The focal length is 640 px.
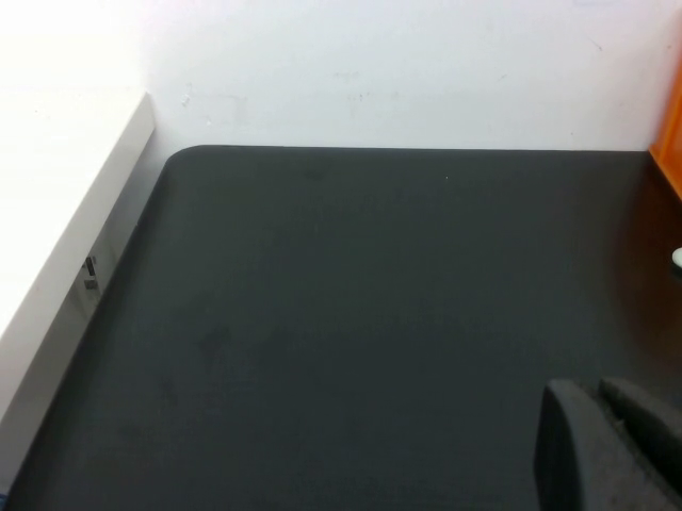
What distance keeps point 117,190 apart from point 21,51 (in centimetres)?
15.8

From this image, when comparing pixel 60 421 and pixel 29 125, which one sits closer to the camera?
pixel 60 421

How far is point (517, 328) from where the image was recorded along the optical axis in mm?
391

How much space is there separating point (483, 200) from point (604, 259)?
3.92 inches

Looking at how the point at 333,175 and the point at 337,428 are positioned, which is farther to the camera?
the point at 333,175

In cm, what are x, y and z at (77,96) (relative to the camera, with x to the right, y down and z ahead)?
(-21.4, -13.9, 53.6)

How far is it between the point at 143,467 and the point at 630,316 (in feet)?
0.966

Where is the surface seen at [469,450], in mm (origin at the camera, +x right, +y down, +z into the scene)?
(67, 94, 326)

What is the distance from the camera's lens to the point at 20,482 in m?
0.313

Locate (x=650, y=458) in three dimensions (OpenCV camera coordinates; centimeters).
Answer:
(4.2, 2.6, 8.7)

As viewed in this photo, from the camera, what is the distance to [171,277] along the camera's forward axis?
1.400 ft

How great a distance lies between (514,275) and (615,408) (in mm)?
339

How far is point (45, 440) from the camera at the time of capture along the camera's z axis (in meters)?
0.331

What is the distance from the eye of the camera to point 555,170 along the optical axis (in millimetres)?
527

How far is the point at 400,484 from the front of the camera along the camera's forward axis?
31.2cm

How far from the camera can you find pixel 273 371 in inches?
14.38

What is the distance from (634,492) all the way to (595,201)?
45.2 cm

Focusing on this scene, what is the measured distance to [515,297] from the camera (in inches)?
16.20

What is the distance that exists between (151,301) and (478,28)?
1.034 feet

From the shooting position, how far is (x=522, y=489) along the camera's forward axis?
1.018 ft

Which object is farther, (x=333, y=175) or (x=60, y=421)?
(x=333, y=175)
